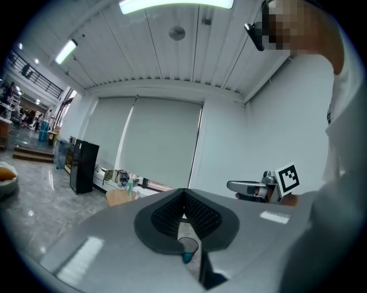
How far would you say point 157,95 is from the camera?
200.0cm

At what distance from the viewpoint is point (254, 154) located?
132.2cm

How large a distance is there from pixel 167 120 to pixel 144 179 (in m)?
1.407

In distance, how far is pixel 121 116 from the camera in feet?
6.420

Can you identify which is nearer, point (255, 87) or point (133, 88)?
point (255, 87)

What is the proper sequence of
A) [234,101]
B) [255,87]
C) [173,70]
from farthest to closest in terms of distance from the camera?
[234,101] > [173,70] > [255,87]

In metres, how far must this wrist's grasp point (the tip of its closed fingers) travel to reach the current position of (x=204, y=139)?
1.531

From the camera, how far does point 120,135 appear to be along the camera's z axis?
187.2cm

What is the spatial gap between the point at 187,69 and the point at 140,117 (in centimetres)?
151.2

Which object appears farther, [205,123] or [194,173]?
[205,123]

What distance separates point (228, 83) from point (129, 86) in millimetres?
2458

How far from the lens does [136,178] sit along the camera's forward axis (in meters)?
1.718

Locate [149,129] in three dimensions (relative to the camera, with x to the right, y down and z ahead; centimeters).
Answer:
(-76.3, -39.0, 186.3)

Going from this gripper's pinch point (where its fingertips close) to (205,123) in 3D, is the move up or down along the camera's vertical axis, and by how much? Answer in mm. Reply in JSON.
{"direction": "up", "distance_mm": 506}

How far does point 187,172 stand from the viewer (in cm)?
168.0

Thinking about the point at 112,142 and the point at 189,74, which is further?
the point at 112,142

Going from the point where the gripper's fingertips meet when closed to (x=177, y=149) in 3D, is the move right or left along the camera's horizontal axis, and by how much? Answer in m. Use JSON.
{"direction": "left", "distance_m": 0.123}

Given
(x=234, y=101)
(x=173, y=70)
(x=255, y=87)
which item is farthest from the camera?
(x=234, y=101)

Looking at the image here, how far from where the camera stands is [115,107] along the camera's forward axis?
6.608ft

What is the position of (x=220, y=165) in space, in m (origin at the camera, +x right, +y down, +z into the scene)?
(0.689, 0.350, 1.495)

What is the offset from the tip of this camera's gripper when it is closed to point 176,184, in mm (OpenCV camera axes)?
(-131, 721, 1534)

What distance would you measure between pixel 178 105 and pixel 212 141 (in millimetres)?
1188

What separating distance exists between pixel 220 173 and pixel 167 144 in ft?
3.859

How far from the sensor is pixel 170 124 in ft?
6.121

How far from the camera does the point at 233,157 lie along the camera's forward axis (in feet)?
4.972

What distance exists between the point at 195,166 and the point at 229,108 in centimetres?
146.9

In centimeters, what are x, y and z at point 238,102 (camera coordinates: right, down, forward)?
(133.1, -105.5, 171.8)
